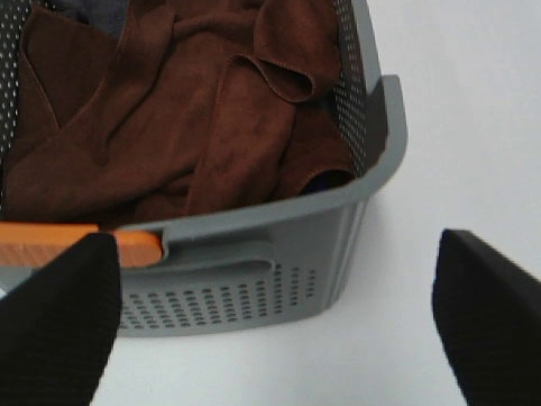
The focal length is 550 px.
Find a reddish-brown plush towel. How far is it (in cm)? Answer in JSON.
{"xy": [190, 116], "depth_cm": 39.1}
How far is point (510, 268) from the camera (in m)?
0.100
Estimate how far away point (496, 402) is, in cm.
9.4
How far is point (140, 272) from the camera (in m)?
0.291
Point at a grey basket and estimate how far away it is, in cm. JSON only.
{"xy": [264, 264], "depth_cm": 29.0}
